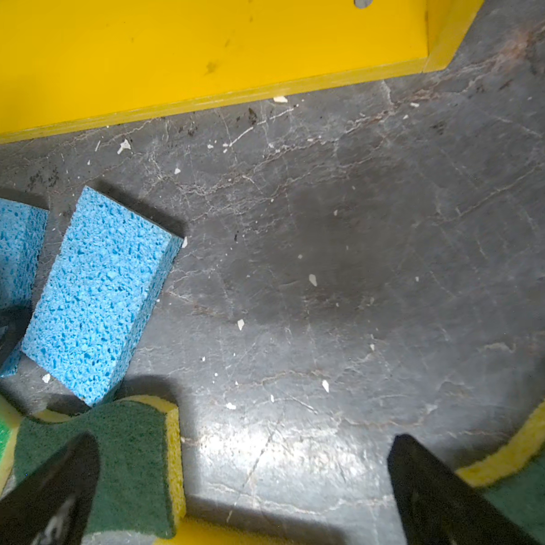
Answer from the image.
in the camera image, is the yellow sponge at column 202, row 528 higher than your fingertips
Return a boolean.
false
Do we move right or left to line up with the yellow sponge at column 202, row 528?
left
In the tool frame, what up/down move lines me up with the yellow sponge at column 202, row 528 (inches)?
down 4.9 in
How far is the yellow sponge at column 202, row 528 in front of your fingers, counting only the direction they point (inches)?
1.5 in
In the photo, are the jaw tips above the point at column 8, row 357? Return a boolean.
false
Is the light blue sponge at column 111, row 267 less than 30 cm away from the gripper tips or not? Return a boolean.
true
